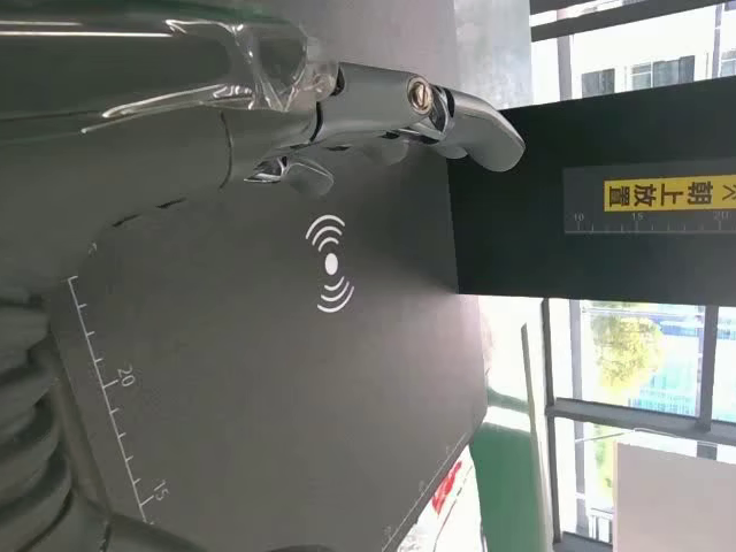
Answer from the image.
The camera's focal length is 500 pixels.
how far apart the surface at (659, 250) and the scan plate located at (284, 381)

0.268 m.

Please tell me the depth of the scan plate located at (284, 381) as seen from the camera.

0.252 m.

Estimate the true distance between the surface at (553, 381) and the surface at (202, 412).

3.754 m.

Is the distance from the camera to the surface at (659, 250) smaller than the distance from the camera to the surface at (202, 412)?

No.

Depth estimate for the surface at (681, 442), please.

2.885 m.

